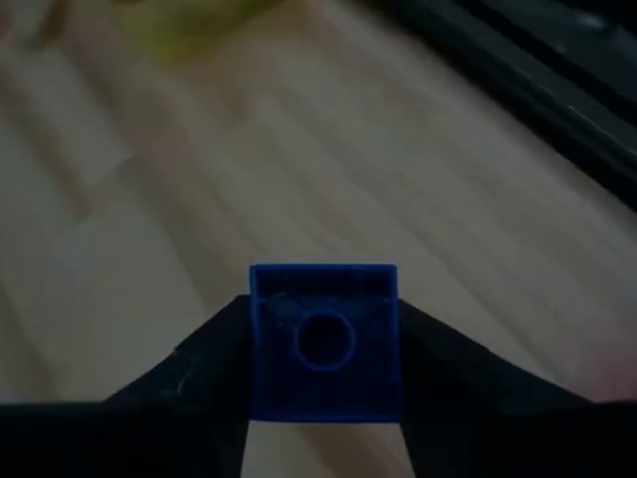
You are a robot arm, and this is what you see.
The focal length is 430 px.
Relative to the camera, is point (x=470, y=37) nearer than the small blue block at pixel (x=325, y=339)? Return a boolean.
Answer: false
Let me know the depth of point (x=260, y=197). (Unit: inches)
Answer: roughly 12.6 inches
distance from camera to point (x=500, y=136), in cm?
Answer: roughly 34.5 centimetres
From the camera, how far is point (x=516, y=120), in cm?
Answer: roughly 35.2 centimetres
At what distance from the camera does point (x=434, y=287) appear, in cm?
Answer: roughly 29.6 centimetres
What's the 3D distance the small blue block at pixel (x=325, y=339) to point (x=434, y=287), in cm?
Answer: roughly 21.8 centimetres
